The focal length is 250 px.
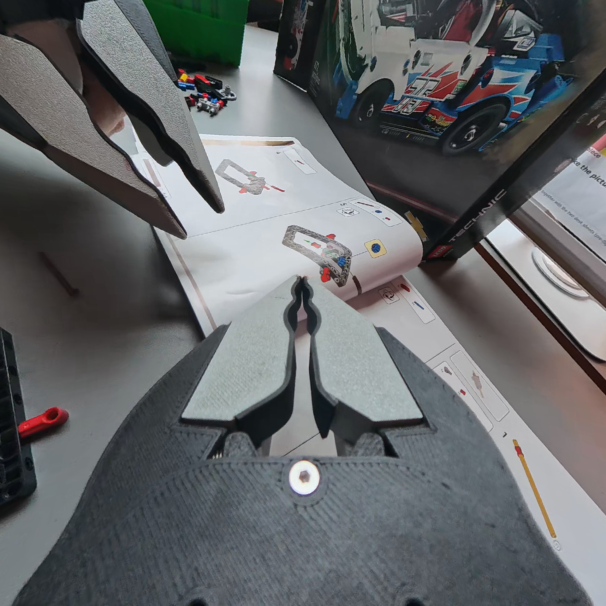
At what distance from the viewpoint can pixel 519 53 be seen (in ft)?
0.575

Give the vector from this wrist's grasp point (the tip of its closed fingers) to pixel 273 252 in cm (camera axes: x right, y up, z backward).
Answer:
(-2.1, 2.2, -3.1)

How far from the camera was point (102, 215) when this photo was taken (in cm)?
19.9

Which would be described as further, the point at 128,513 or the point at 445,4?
the point at 445,4

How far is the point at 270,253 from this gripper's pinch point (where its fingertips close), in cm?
4.3

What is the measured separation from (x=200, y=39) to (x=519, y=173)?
0.457 metres

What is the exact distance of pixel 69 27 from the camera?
12.3cm

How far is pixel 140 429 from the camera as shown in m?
0.062

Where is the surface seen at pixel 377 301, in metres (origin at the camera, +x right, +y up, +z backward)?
(0.065, 0.001, -0.222)

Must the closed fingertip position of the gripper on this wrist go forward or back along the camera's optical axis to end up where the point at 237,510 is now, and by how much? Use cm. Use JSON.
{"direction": "back", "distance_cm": 10.8}

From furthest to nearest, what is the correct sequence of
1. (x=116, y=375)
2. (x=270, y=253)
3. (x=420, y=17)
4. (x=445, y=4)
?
(x=420, y=17) → (x=445, y=4) → (x=270, y=253) → (x=116, y=375)

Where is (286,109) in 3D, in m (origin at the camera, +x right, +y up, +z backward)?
(-0.025, 0.290, -0.382)

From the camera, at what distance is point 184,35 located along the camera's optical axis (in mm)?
361

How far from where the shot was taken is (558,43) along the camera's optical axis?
15.7 centimetres

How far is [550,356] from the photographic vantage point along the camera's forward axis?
9.98 inches

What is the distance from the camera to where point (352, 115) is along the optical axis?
34.1 centimetres

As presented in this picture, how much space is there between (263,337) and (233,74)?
1.607ft

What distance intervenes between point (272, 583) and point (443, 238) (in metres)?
0.271

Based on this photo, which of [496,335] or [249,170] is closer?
[496,335]

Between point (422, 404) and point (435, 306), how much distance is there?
0.203 meters

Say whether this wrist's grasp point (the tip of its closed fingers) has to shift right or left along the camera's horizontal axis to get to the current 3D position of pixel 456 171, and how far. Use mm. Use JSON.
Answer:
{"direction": "right", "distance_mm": 136}

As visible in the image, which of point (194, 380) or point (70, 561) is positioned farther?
point (194, 380)

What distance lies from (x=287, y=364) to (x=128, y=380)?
0.391 ft

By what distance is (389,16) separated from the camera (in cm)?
26.9

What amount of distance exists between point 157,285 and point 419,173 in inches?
10.41

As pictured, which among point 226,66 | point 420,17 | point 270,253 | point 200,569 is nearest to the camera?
point 200,569

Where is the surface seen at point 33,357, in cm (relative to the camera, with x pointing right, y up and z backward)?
(-14.8, -3.0, -14.0)
